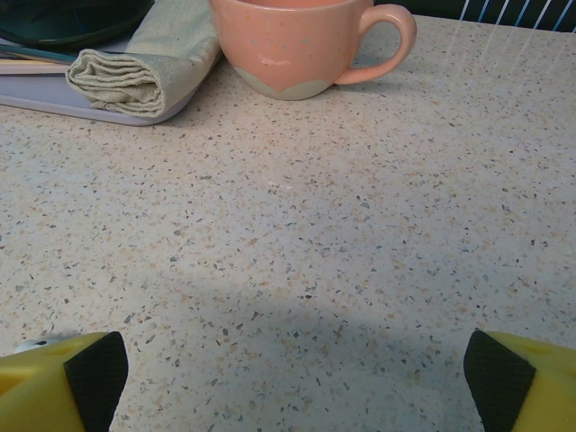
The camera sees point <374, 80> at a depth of 29.4 centimetres.
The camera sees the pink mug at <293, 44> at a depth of 21.8 centimetres.
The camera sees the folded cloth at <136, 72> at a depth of 21.6 centimetres.
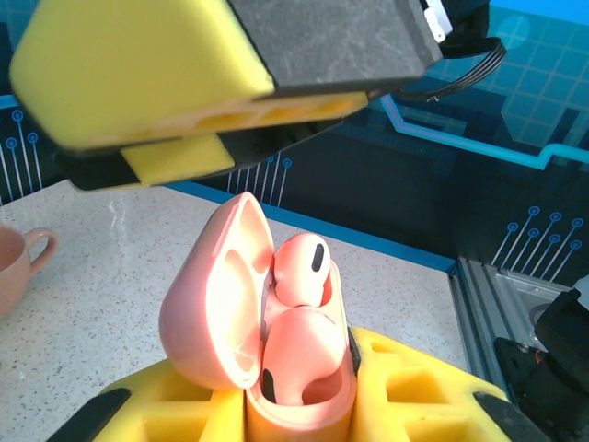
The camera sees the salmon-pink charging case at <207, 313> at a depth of 5.5 centimetres.
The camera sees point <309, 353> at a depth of 6.4 centimetres.
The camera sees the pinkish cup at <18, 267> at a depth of 34.7 centimetres.
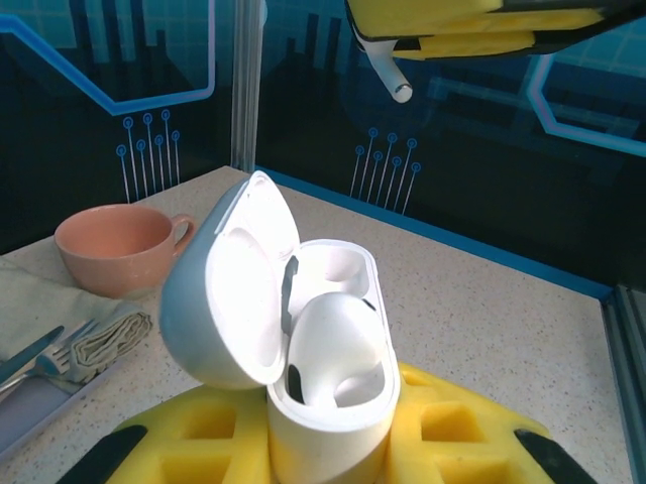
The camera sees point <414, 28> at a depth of 10.1 centimetres.
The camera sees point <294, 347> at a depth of 6.2 centimetres.
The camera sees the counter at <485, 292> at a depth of 55.6 centimetres.
